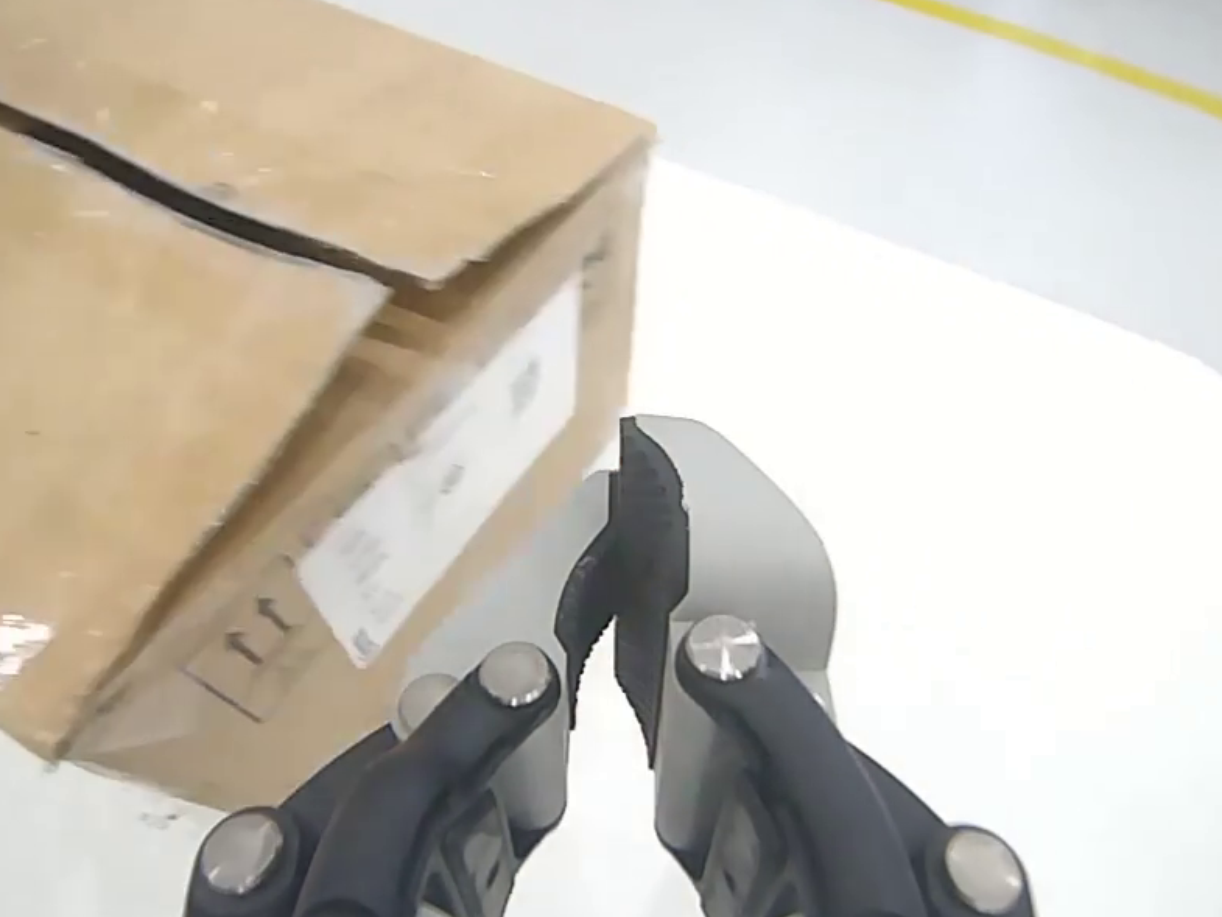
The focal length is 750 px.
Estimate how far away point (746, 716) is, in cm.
8.0
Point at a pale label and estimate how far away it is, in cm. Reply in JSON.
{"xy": [442, 480], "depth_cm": 22.9}
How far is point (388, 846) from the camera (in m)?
0.067
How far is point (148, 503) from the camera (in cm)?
16.0
